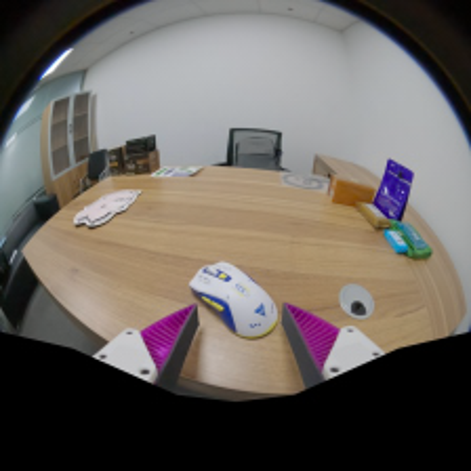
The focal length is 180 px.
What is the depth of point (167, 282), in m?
0.25
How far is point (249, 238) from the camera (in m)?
0.34
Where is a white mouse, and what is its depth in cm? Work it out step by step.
Position in the image: (247, 308)
Edge pixels: (221, 314), (254, 281)
Apparent span = √((254 − 221)² + (314 − 281)²) = 47 px
True span ≈ 5.4 cm
Distance from the camera = focal length × true span ÷ apparent span = 180 × 5.4 ÷ 47 = 20.7 cm
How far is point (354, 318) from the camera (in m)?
0.19
